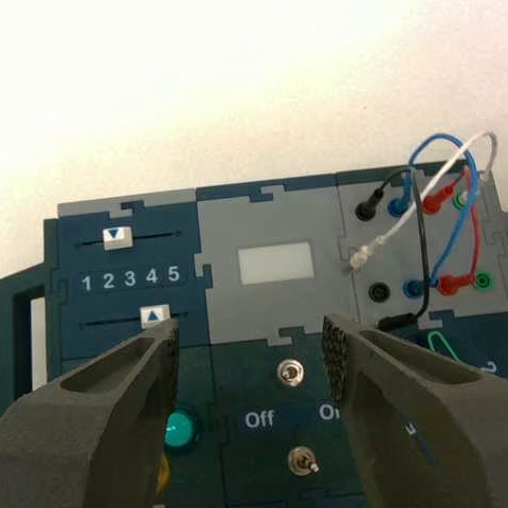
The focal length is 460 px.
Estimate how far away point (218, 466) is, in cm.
28.0
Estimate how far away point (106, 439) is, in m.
0.07
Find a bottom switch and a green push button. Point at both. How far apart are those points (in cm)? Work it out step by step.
Bottom switch: at (304, 461), depth ≈ 28.0 cm
Green push button: at (179, 429), depth ≈ 27.9 cm
Difference in the image plane ≈ 7.9 cm
Depth difference = 28.0 − 27.9 = 0.1 cm
Straight-line distance = √(difference in the image plane² + depth difference²) = √(7.9² + 0.1²) = 7.9 cm
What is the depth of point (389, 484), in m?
0.10
